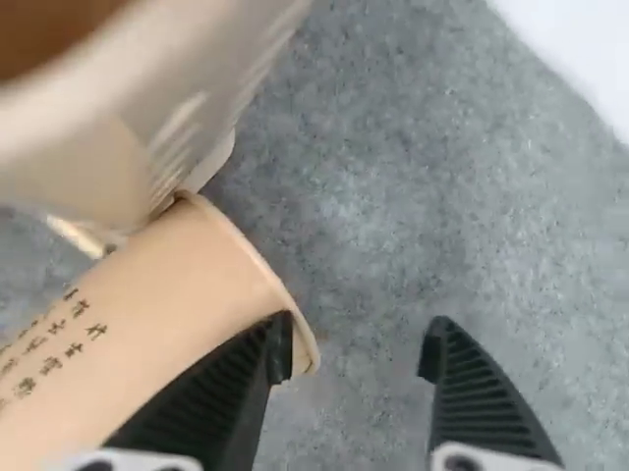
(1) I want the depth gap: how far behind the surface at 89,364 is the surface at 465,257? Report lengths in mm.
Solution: approx. 105 millimeters
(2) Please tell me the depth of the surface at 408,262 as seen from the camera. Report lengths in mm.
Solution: approx. 211 millimeters
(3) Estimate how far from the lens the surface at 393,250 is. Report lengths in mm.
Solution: approx. 208 millimeters
